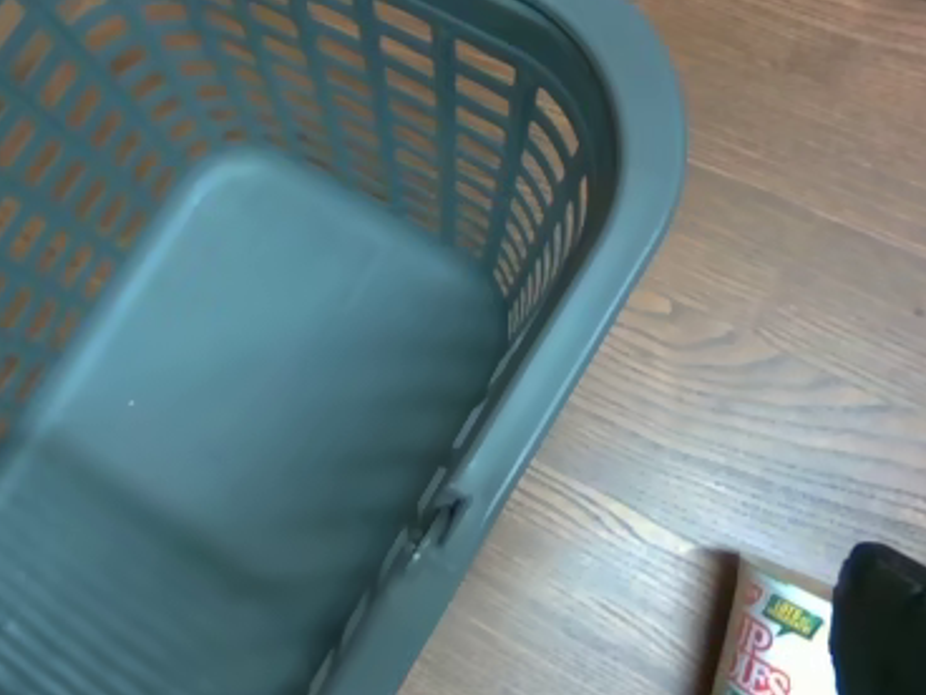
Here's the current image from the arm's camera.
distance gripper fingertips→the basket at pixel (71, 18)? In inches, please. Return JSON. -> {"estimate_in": 13.7}
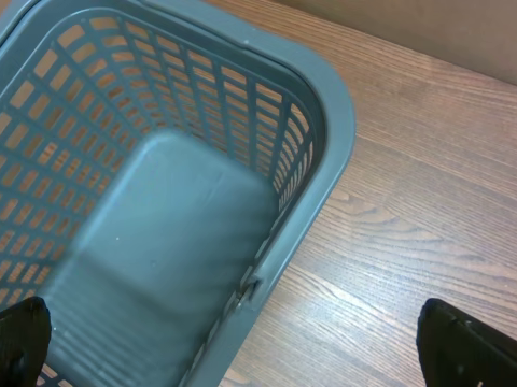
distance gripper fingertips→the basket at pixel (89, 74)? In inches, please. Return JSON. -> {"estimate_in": 13.6}
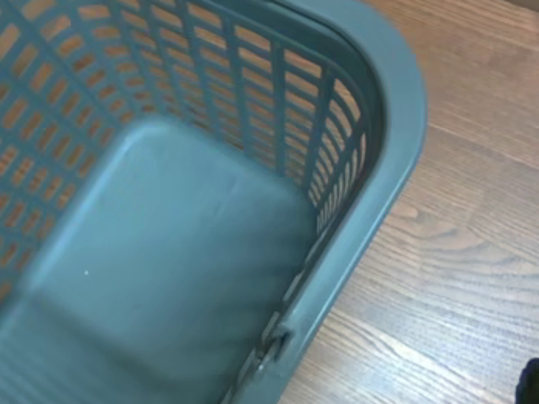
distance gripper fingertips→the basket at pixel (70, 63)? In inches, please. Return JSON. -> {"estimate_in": 14.0}
